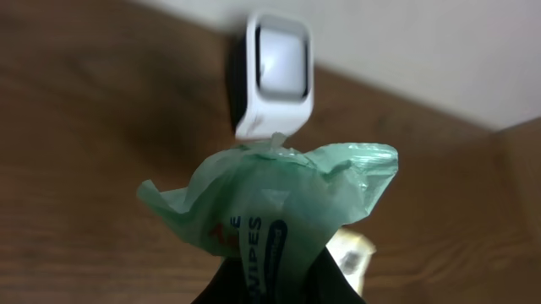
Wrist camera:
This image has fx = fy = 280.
Camera-to-spot at <150, 91> range? [centimeters] Just the number. Answer: 29.5
Of the spot at <244, 115> and the spot at <232, 258>, which sits deeper in the scene? Answer: spot at <244, 115>
In this image, which is closer: the spot at <312, 127> or the spot at <251, 89>? Answer: spot at <251, 89>
From where this photo was taken, how far away is the spot at <324, 47>? [centimeters] Just the number. Answer: 39.6
So how far away from us is the spot at <412, 215> in this picture? [centimeters] Just the number. Answer: 46.6
Straight-line distance, the spot at <412, 215> to the spot at <312, 127>? [centimeters] Just the number. Answer: 23.8
